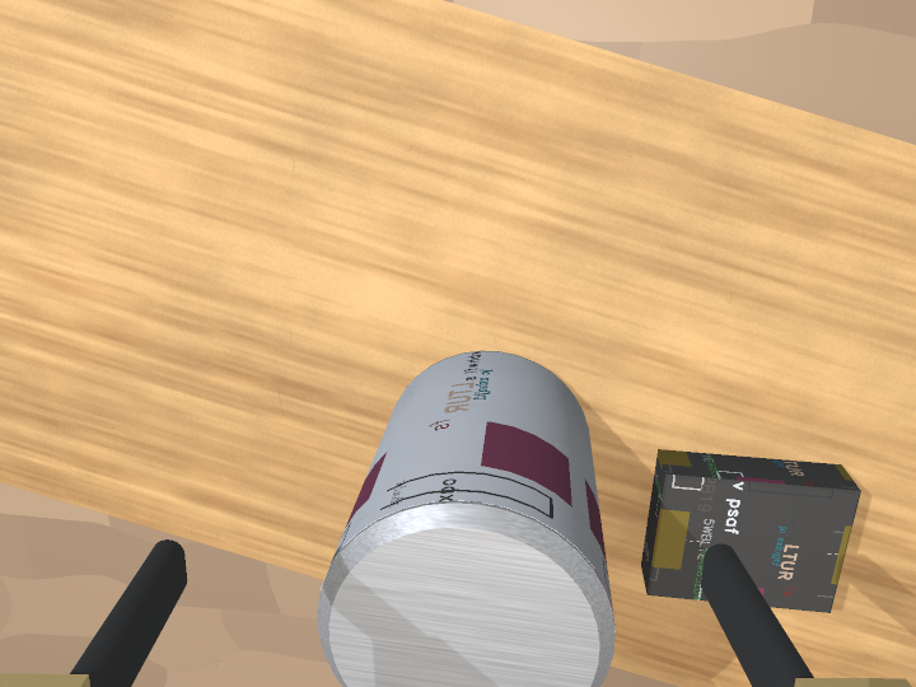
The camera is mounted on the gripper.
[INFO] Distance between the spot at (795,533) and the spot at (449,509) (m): 0.15 m
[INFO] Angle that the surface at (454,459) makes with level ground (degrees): 90°
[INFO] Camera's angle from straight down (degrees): 21°
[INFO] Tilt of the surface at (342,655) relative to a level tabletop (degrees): 0°
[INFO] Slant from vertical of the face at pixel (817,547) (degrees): 90°
